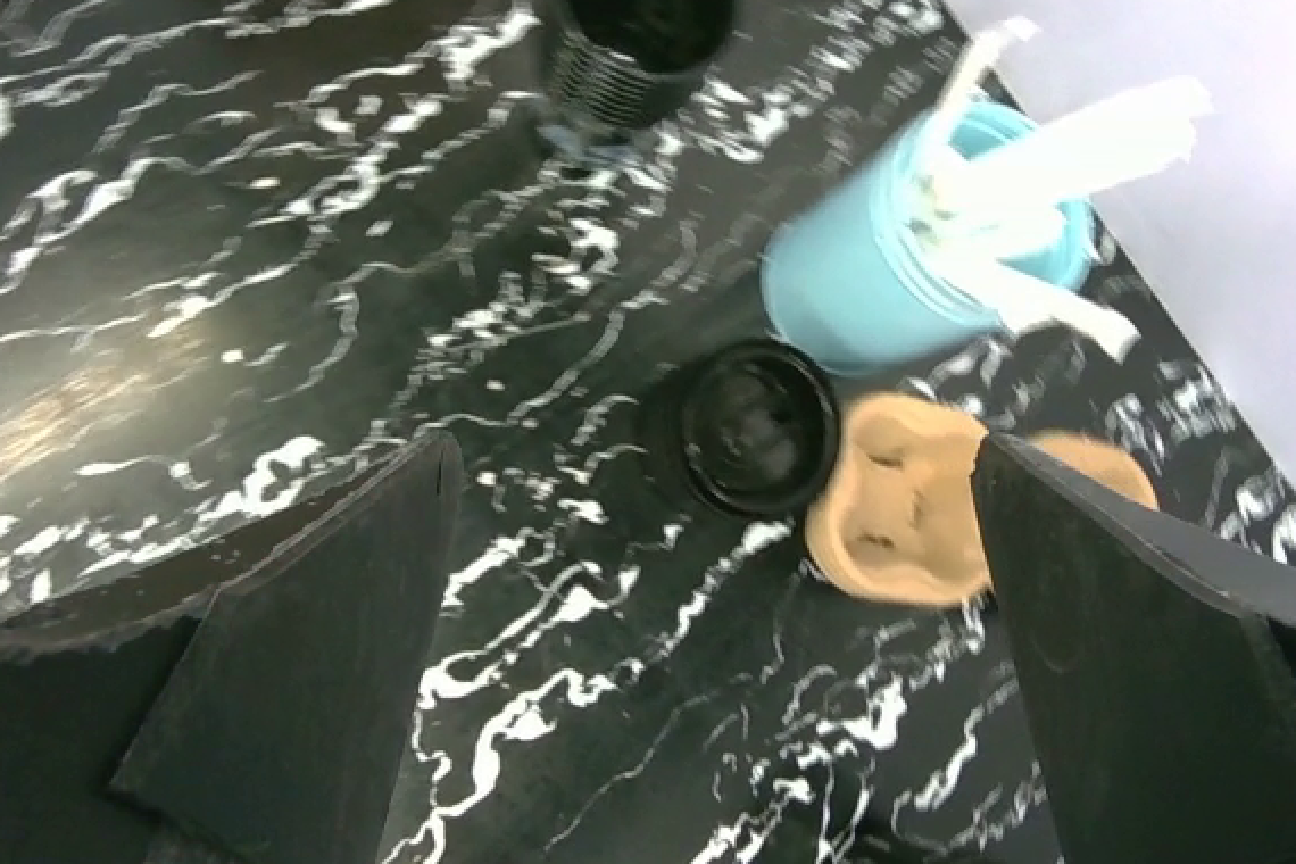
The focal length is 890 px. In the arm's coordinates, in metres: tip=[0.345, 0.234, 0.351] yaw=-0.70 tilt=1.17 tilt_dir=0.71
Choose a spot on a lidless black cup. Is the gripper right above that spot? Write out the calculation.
Lidless black cup: pixel (637, 17)
Spot straight below the gripper: (497, 542)
Error right in the picture ≈ 0.047 m
Error up in the picture ≈ 0.262 m
Picture right, in the arm's axes = (cos(yaw), sin(yaw)) = (cos(-0.70), sin(-0.70)) = (0.765, -0.644)
Picture up, in the arm's axes = (-sin(yaw), cos(yaw)) = (0.644, 0.765)
Move = error right × picture right + error up × picture up = 0.047 × (0.765, -0.644) + 0.262 × (0.644, 0.765) = (0.205, 0.170) m
Target = tip + move = (0.345, 0.234) + (0.205, 0.170) = (0.550, 0.404) m
Distance to move = √(0.205² + 0.170²) = 0.266 m
Lined up (within 0.02 m)? 0.266 ≥ 0.02, so no
